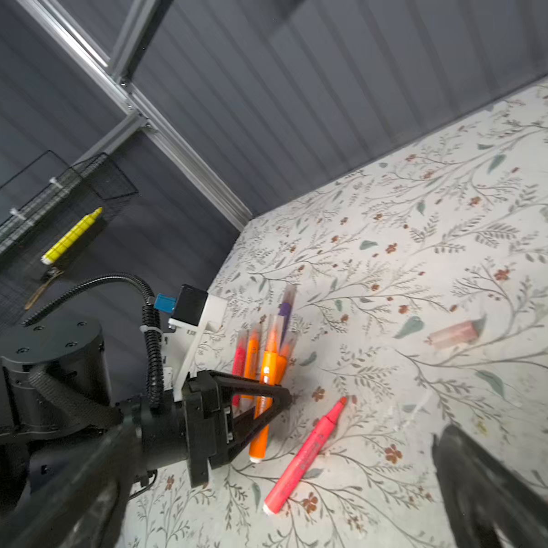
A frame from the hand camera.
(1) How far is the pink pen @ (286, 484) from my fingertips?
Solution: 0.238 m
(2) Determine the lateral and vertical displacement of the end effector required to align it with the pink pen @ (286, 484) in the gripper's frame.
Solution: left 0.005 m, then down 0.210 m
